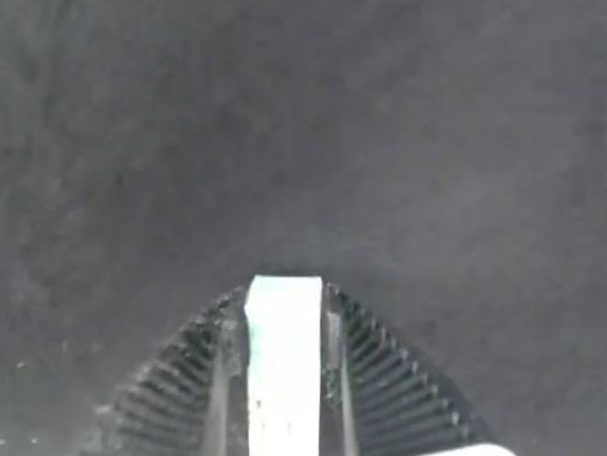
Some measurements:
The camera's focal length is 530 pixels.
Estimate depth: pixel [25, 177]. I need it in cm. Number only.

13.1

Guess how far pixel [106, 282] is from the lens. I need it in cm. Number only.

13.9

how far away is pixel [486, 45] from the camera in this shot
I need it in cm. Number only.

12.3

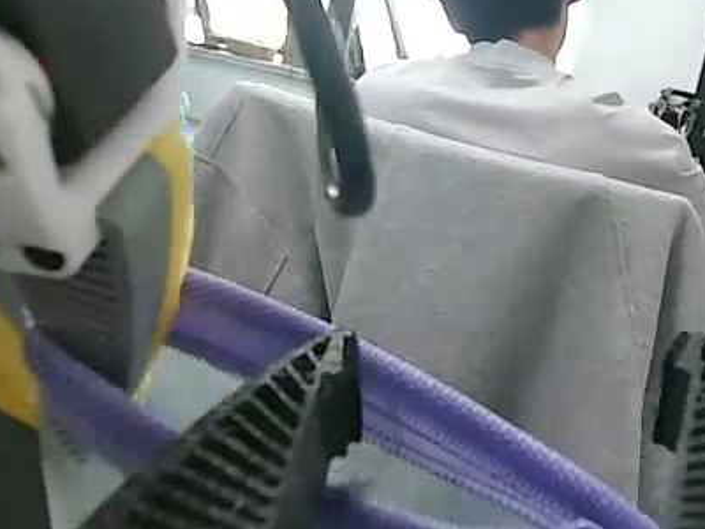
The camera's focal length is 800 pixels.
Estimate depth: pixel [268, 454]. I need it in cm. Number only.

10.2

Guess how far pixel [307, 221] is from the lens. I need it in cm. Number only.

74.1

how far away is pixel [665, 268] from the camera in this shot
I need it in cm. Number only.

60.3

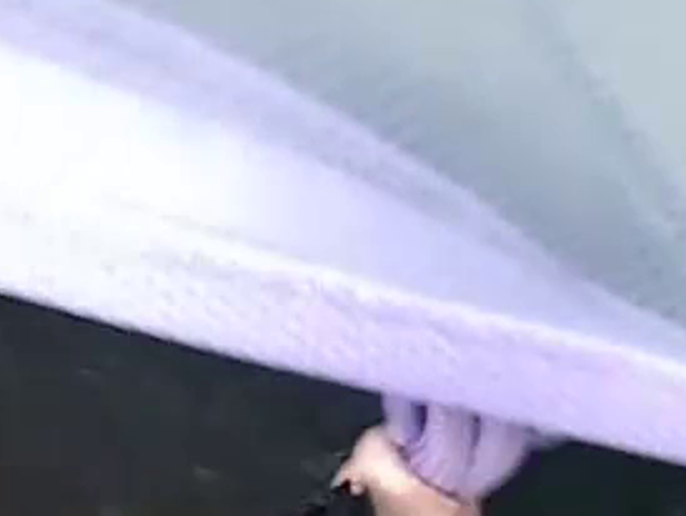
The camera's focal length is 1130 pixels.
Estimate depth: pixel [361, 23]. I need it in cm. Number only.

11.2

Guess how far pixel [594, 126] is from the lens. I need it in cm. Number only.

11.2

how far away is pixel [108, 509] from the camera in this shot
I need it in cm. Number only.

13.4

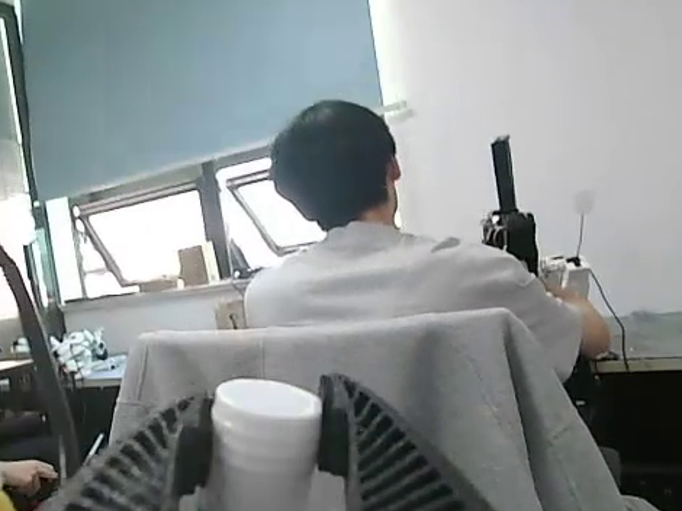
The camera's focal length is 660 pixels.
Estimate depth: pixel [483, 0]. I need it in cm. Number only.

186.5

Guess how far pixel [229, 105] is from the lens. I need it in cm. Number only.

231.1

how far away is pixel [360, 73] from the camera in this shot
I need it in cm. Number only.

207.1

